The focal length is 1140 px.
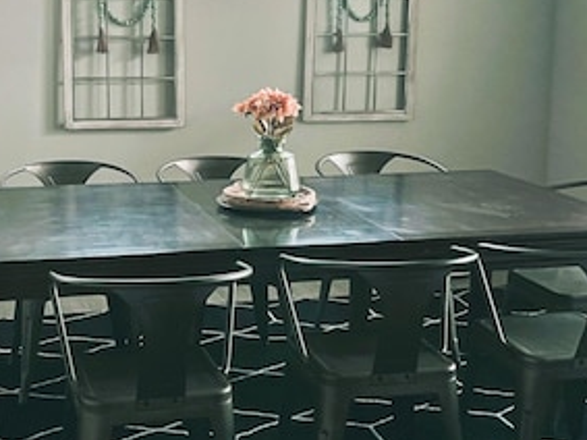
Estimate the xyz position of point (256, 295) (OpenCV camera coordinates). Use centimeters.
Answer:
(-14, 29, 440)

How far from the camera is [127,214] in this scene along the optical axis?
366cm

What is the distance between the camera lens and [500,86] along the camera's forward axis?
616cm

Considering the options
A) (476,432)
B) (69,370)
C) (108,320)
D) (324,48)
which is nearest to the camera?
(69,370)

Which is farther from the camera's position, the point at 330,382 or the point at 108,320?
the point at 108,320

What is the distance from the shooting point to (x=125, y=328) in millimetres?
4052

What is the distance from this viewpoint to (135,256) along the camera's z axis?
3.12m

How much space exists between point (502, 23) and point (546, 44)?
284 mm

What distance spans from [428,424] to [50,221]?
1.44 metres

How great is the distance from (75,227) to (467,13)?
3226mm

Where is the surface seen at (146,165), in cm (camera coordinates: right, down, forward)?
(-75, -28, 575)

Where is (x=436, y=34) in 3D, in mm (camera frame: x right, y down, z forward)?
(759, -986, 5994)

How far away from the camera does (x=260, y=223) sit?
141 inches

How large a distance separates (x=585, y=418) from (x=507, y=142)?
2521mm

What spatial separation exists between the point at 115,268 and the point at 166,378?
16.0 inches

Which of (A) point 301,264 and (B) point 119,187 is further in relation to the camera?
(B) point 119,187

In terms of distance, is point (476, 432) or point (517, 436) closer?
point (517, 436)

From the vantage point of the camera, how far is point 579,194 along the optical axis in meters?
6.07

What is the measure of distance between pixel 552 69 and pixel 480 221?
2824 millimetres

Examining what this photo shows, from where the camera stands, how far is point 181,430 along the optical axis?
12.6 feet

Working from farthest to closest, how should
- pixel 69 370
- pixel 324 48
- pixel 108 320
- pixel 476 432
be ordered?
pixel 324 48, pixel 108 320, pixel 476 432, pixel 69 370

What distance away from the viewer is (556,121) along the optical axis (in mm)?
6206

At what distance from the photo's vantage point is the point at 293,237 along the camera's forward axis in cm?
337
